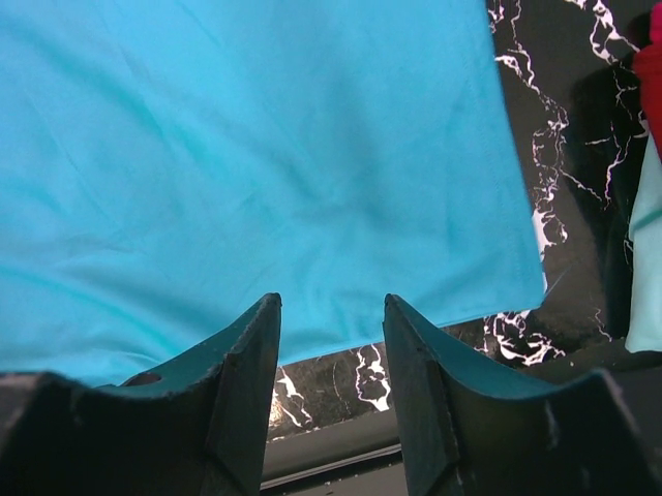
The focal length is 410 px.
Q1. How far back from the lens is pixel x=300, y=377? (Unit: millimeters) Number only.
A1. 294

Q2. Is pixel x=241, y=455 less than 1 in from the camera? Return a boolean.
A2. False

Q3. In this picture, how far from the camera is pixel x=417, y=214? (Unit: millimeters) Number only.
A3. 272

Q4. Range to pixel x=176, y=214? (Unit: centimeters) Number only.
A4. 27.5

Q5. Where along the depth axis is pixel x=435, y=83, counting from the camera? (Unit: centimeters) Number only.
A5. 25.8

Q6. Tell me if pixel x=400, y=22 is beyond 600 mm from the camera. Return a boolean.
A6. False

